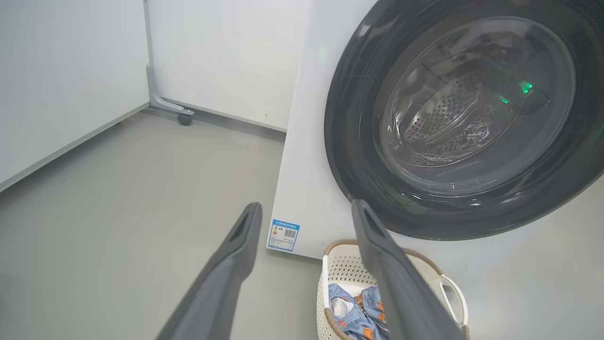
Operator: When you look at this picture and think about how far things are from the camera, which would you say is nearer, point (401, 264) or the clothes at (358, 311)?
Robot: Point (401, 264) is closest.
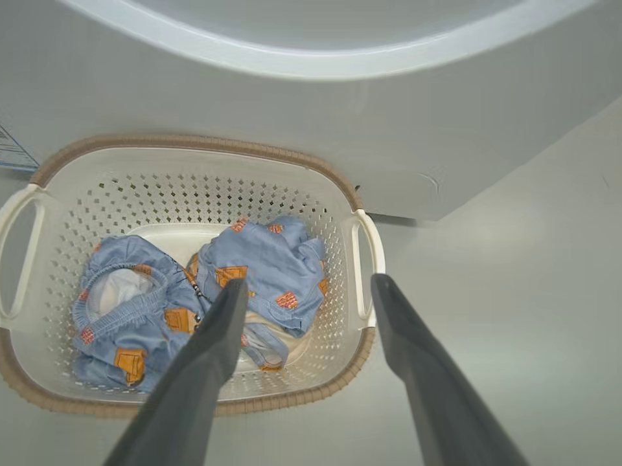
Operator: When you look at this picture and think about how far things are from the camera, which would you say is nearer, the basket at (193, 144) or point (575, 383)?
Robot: The basket at (193, 144) is closest.
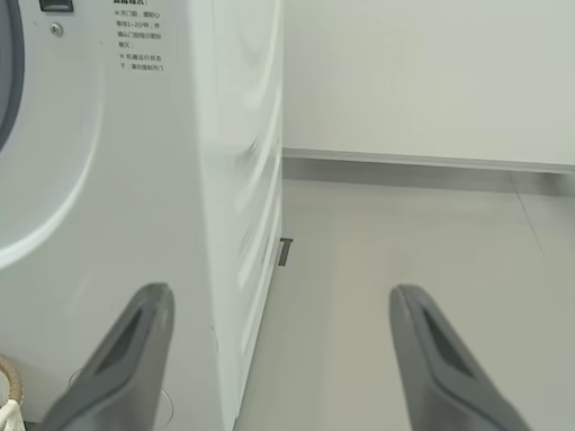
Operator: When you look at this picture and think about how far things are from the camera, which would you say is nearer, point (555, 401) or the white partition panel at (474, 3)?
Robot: Point (555, 401) is closest.
